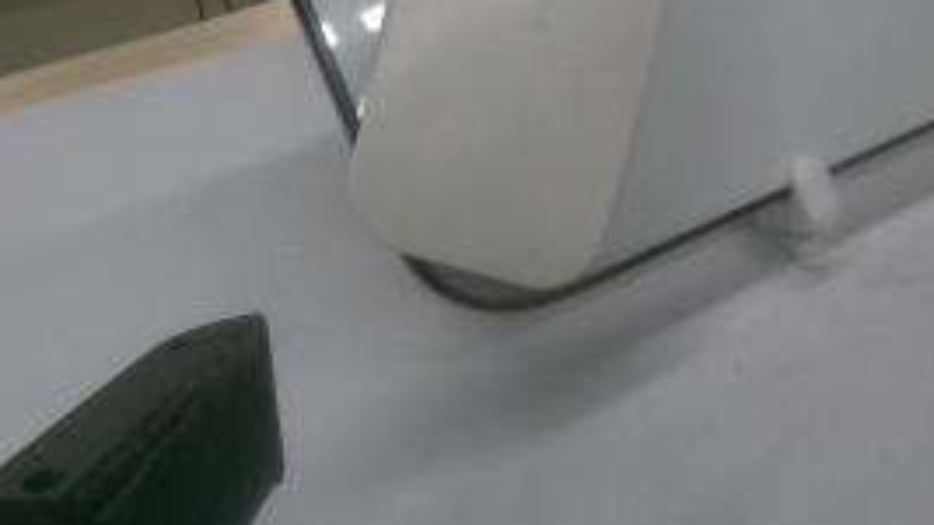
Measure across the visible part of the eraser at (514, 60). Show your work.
Physical size ~ 6.0 cm
Endpoints: (385, 27), (642, 93)
Apparent size = sqrt((642 - 385)**2 + (93 - 27)**2) = 265 px
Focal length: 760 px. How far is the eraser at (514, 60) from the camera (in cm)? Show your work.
Depth = focal length * physical size / apparent size = 760 * 6.0 / 265 = 17.2 cm
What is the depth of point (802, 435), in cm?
19.9
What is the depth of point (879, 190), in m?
0.266
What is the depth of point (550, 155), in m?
0.175
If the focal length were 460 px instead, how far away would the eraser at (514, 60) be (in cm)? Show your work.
Depth = focal length * physical size / apparent size = 460 * 6.0 / 265 = 10.4 cm
